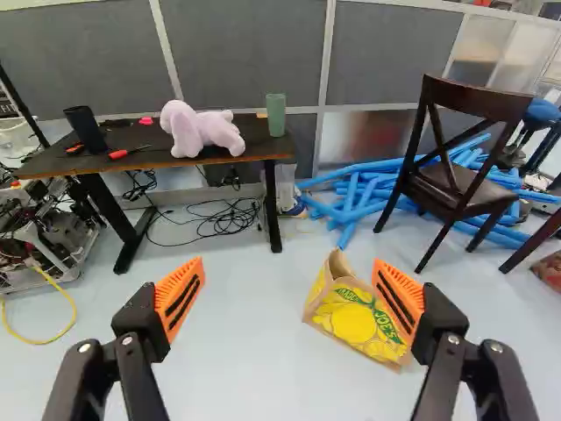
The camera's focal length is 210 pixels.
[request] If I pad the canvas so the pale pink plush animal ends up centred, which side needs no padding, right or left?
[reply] Right.
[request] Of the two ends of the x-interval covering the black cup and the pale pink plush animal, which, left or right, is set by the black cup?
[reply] Left.
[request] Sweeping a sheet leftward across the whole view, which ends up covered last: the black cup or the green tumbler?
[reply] The black cup.
